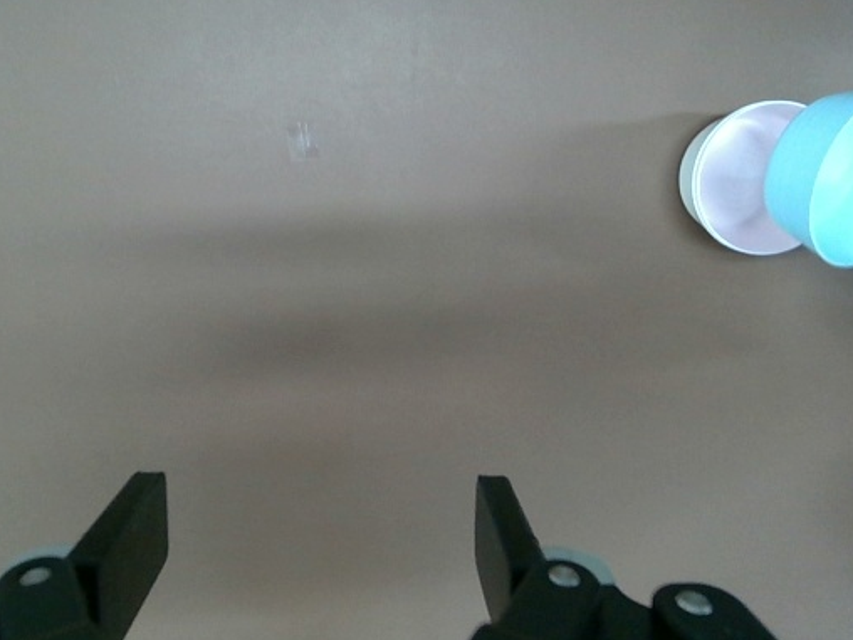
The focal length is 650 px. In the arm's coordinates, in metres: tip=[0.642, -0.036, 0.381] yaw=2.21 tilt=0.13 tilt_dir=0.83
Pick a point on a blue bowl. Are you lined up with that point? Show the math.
Blue bowl: pixel (830, 178)
Going straight down, the gripper lands at: (338, 228)
Gap right in the image ≈ 0.324 m
Gap up in the image ≈ 0.046 m
Image right, in the arm's axes = (cos(yaw), sin(yaw)) = (cos(2.21), sin(2.21)) = (-0.597, 0.803)
Image up, in the arm's axes = (-sin(yaw), cos(yaw)) = (-0.803, -0.597)
Move = gap right · image right + gap up · image up = 0.324 · (-0.597, 0.803) + 0.046 · (-0.803, -0.597) = (-0.230, 0.233) m
New position = tip + move = (0.642, -0.036) + (-0.230, 0.233) = (0.412, 0.197) m
Length of the move = √((-0.230)² + 0.233²) = 0.327 m
Lined up (within 0.02 m)? 0.327 ≥ 0.02, so no
